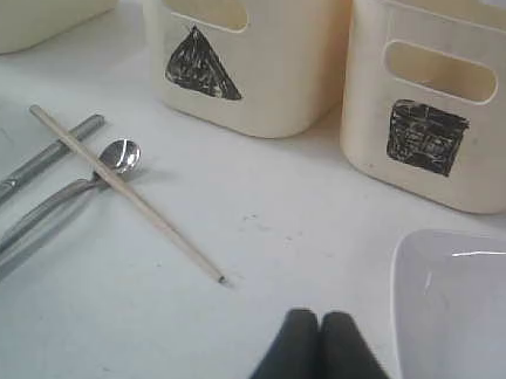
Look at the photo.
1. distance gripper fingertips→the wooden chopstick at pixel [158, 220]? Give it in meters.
0.291
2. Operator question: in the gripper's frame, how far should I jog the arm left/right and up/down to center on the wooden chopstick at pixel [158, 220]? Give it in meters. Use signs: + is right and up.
[-0.105, -0.080]
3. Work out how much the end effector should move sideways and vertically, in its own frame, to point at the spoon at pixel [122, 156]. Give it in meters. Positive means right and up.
[-0.144, -0.052]
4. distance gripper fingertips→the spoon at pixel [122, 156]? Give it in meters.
0.354
